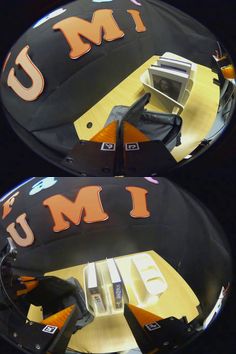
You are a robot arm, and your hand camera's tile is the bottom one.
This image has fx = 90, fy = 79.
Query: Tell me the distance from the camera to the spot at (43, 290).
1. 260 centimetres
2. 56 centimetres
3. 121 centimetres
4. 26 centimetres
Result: 4. 26 centimetres
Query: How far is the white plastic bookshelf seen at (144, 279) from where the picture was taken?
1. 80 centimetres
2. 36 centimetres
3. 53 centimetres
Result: 2. 36 centimetres
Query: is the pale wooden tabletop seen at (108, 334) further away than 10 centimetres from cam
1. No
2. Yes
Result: 2. Yes
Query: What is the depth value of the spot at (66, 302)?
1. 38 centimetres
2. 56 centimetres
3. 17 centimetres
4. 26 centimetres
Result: 1. 38 centimetres
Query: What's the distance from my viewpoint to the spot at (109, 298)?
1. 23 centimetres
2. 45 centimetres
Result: 2. 45 centimetres
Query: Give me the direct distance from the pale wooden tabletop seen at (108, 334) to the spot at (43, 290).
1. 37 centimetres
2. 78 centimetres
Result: 1. 37 centimetres
